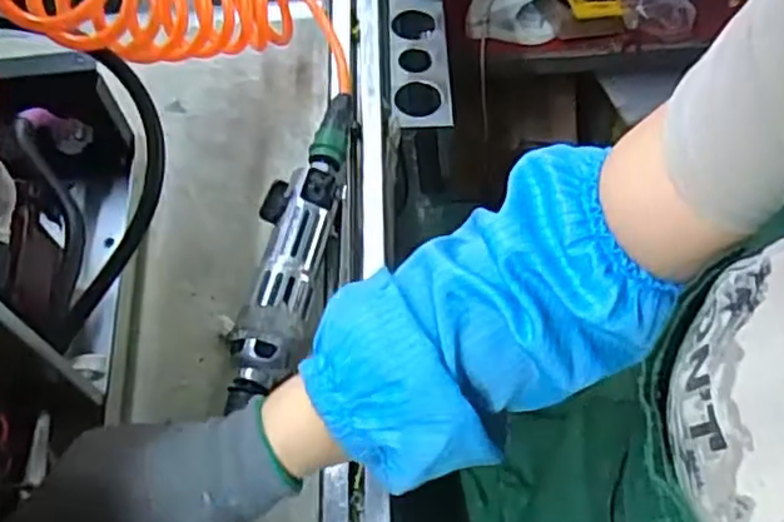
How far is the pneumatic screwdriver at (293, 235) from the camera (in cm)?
51.6
